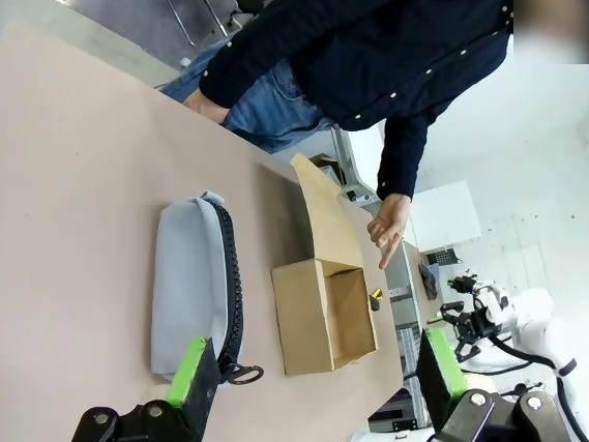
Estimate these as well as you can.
Point (340, 424) is at a depth of 688 millimeters.
Point (95, 85) is at a depth of 397 millimeters.
Between point (461, 230) and point (162, 141), the one that lies farther from the camera is point (461, 230).
Checking point (233, 168) against point (106, 287), the farther from the camera turns out to be point (233, 168).
The estimated depth of point (358, 32) from the camera is 621 millimeters.
The straight-line distance between point (340, 424) and point (233, 168) is 548 millimeters.
